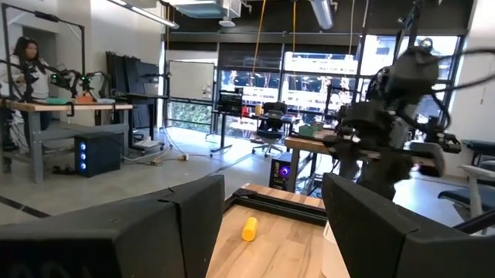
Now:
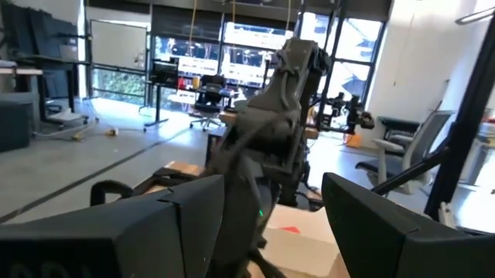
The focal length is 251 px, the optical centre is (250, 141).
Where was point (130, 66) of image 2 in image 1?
[199, 98]
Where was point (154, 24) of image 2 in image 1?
[220, 59]
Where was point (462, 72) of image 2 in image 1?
out of view
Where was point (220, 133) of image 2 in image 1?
[284, 158]
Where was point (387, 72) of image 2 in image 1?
[470, 89]
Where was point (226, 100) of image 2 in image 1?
[287, 125]
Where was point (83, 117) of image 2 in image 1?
[160, 144]
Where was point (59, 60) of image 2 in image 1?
[144, 96]
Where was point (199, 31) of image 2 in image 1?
[259, 62]
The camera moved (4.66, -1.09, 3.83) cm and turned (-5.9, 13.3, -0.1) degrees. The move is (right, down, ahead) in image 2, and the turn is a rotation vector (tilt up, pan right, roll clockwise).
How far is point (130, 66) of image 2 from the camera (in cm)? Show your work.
In image 1: (199, 98)
Lens distortion: small
Corrected for the turn = (199, 98) rotated by (5.9, -13.3, 0.1) degrees = (132, 66)
Shift in x = 132 - 130 = 2 px, too small to triangulate
Estimated depth ≈ 465.5 cm
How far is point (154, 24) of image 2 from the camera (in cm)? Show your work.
In image 1: (220, 59)
Lens distortion: small
Corrected for the turn = (220, 59) rotated by (5.9, -13.3, 0.1) degrees = (156, 23)
Shift in x = 156 - 154 = 2 px, too small to triangulate
Estimated depth ≈ 454.1 cm
